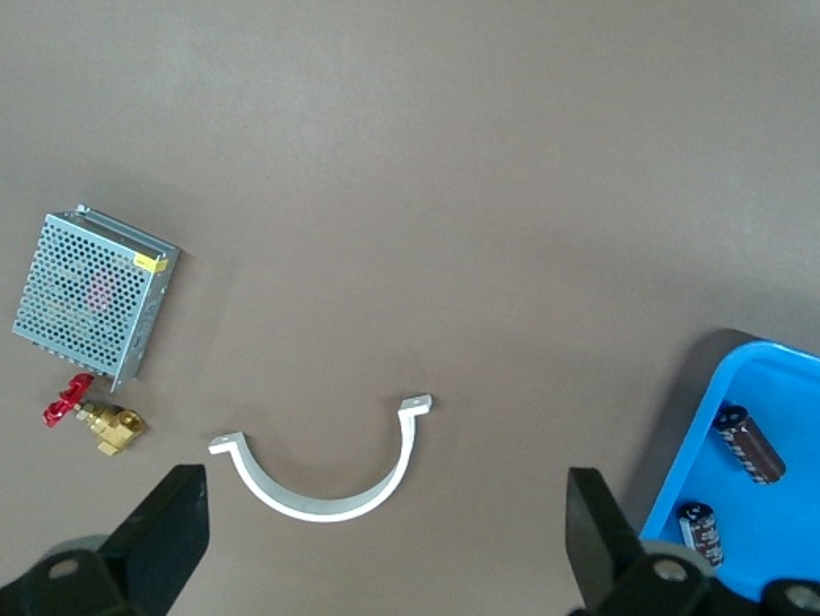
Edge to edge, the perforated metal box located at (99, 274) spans 10.6 cm.
